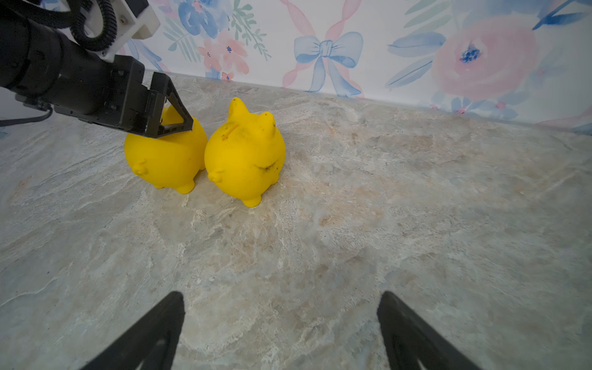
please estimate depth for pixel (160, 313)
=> 7.3 cm.
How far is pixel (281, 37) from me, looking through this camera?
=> 45.4 cm.
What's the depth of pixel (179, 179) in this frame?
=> 30.6 cm.
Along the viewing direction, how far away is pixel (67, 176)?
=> 37.6 cm.
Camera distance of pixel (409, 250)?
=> 26.7 cm.
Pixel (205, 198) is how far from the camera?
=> 33.1 cm.
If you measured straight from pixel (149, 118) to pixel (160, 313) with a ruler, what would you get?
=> 20.8 cm.
